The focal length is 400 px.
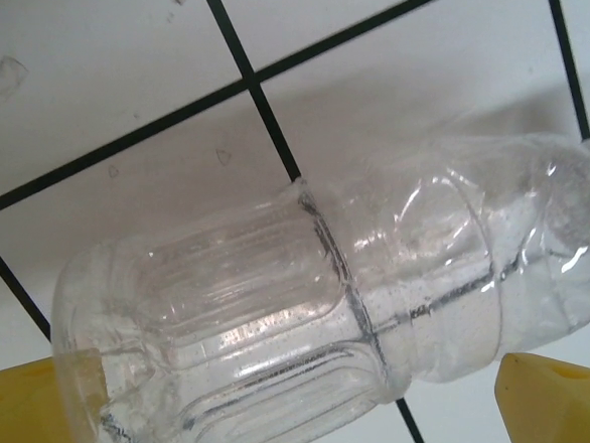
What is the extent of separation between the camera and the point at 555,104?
136 mm

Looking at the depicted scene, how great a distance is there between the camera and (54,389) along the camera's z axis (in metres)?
0.076

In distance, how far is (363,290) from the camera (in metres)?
0.126

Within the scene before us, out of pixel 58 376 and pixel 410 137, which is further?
pixel 410 137

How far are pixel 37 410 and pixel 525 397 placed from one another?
0.096 meters

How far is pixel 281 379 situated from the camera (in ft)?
0.413

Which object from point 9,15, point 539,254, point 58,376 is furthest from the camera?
point 539,254

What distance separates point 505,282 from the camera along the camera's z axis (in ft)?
0.435

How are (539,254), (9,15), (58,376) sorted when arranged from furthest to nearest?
(539,254) → (9,15) → (58,376)

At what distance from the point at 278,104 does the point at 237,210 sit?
0.037 metres

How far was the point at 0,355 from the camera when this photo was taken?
136 millimetres

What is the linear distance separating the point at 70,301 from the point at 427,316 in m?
0.115

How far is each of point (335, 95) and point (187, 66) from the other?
1.82 inches

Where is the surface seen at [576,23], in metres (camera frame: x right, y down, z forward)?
(0.092, -0.065, 0.130)

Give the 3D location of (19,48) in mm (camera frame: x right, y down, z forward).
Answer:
(-79, -50, 114)

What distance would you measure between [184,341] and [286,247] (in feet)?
0.139

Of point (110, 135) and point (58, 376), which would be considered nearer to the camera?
point (58, 376)

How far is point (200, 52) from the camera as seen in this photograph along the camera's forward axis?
0.120m

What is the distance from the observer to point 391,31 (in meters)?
0.124

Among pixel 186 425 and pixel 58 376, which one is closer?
pixel 58 376

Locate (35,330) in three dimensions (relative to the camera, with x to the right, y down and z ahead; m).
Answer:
(-0.089, 0.037, 0.135)

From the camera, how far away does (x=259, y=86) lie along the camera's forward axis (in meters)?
0.124

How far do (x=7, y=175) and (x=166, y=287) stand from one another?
0.060 metres
